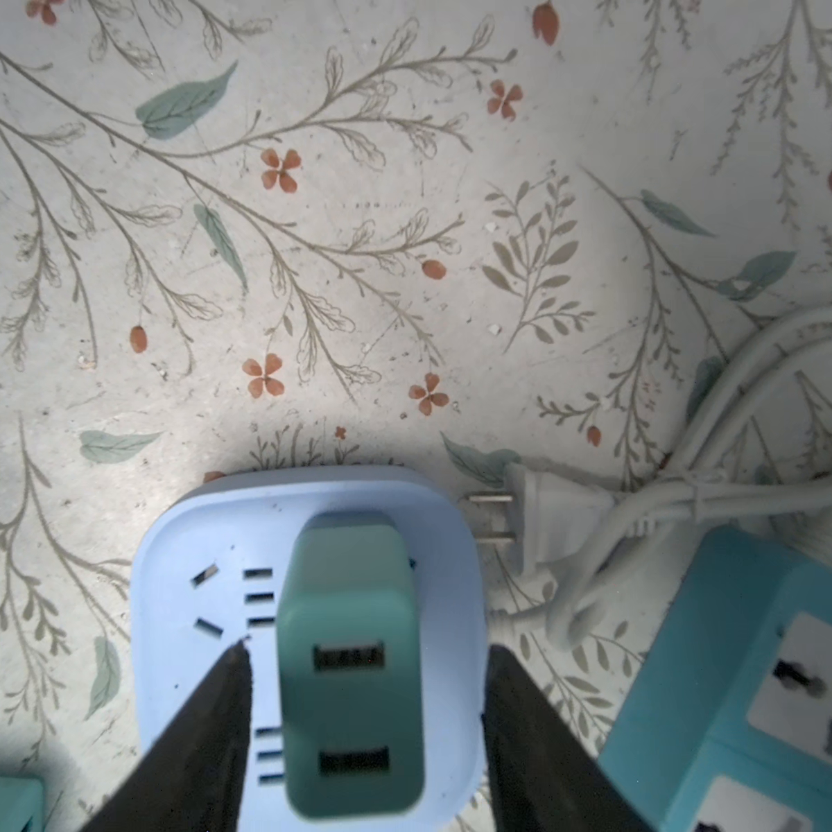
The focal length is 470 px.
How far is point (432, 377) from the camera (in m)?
0.156
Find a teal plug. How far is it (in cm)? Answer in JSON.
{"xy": [349, 625], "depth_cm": 8.1}
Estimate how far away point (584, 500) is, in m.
0.145
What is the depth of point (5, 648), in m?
0.156
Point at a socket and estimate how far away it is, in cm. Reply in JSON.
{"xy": [820, 691], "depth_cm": 13.3}
